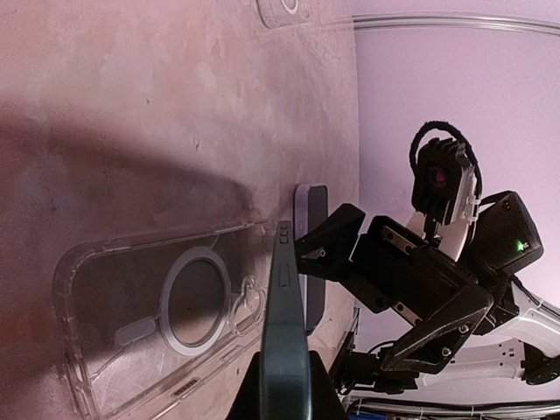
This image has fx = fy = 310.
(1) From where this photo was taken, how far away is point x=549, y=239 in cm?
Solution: 54.0 cm
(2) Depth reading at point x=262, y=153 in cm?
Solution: 21.1 cm
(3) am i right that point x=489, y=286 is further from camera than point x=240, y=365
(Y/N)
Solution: Y
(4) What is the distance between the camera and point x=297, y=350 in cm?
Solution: 6.7 cm
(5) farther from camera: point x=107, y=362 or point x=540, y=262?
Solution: Point x=540, y=262
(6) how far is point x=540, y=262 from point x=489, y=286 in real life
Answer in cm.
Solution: 52.9 cm
